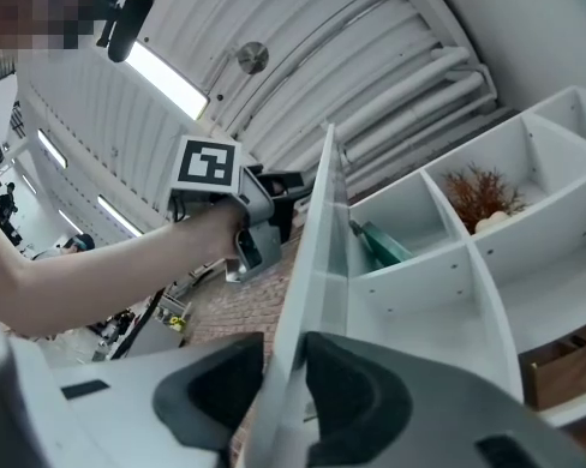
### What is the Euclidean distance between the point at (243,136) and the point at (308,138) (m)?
About 0.60 meters apart.

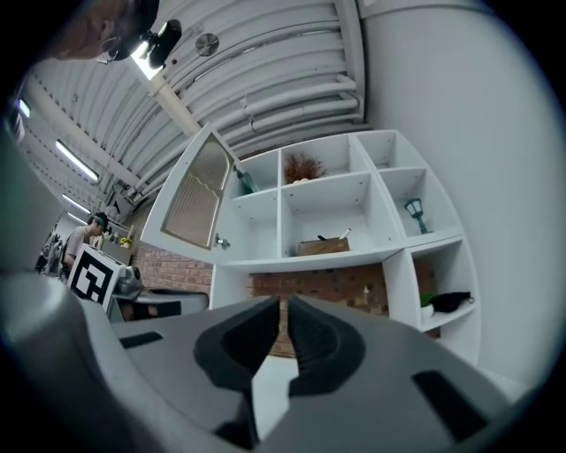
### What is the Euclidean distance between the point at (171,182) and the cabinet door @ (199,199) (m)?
About 0.13 meters apart.

